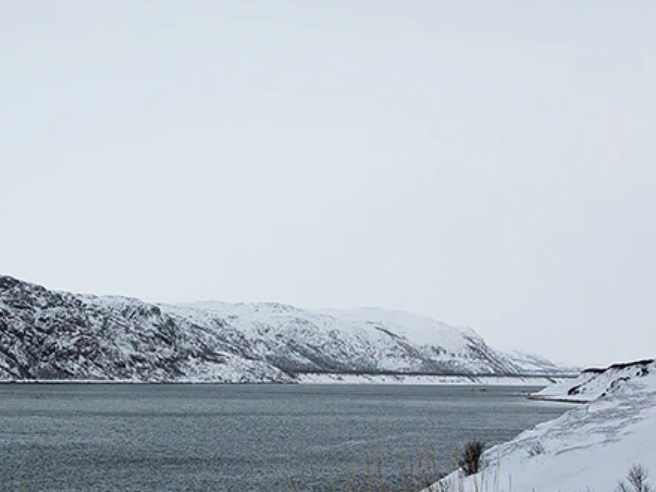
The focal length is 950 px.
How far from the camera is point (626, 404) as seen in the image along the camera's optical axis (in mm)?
20070

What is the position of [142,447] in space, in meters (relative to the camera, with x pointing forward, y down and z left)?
(41.50, 9.00, 8.26)

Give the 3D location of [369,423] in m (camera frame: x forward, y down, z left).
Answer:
(67.41, 12.43, -2.79)

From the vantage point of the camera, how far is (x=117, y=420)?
64628 mm

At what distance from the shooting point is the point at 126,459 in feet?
116

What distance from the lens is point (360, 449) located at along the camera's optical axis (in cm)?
4399

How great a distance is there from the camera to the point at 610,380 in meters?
78.8

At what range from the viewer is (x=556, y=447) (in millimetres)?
18188

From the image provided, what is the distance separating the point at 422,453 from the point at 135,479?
13.4 metres

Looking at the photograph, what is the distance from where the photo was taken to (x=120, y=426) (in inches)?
2270

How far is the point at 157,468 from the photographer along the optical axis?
32.5 meters

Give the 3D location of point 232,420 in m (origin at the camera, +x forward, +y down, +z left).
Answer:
(68.25, 12.63, 6.95)

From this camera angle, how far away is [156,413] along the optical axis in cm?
7737
